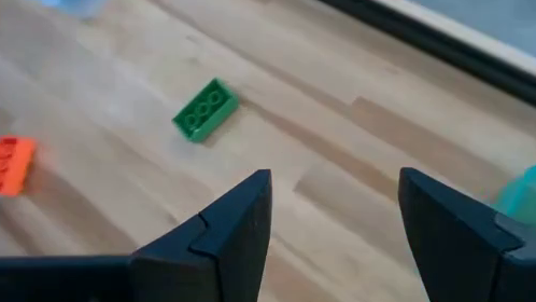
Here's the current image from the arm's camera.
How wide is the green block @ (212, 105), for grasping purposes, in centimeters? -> 3.9
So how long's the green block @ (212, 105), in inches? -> 2.6
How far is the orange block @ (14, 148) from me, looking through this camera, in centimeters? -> 38.7
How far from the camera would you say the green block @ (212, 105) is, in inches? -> 14.3
